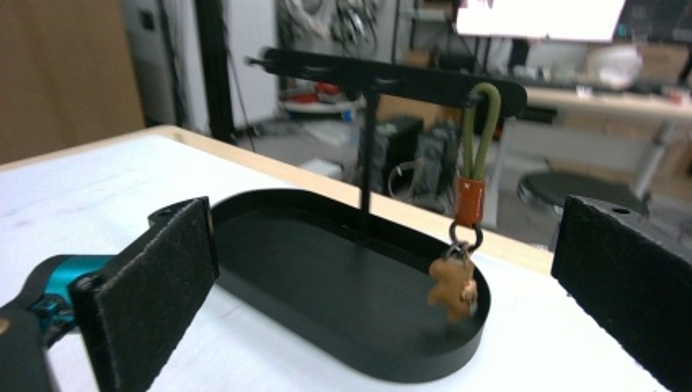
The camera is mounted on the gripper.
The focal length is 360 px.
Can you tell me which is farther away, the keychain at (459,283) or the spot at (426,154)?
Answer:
the spot at (426,154)
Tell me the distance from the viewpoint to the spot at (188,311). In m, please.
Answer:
around 0.078 meters
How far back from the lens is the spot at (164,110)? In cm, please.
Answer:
around 213.4 centimeters
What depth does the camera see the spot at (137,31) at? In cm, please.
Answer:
around 199.4 centimeters
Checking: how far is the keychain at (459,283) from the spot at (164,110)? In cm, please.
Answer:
around 228.0 centimeters
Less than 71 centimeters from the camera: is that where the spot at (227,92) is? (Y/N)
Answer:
N
